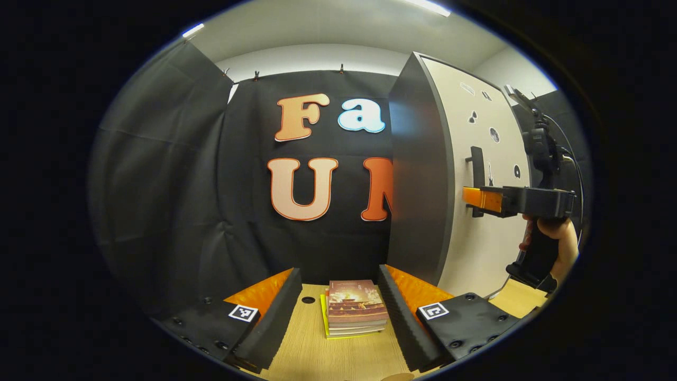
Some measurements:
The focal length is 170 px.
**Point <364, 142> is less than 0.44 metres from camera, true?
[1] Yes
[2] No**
2

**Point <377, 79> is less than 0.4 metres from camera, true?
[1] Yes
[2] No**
2

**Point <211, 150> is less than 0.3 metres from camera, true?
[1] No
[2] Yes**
1

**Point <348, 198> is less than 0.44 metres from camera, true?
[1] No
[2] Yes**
1

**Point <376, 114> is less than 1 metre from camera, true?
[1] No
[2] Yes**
2

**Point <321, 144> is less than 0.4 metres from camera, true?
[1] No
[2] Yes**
1

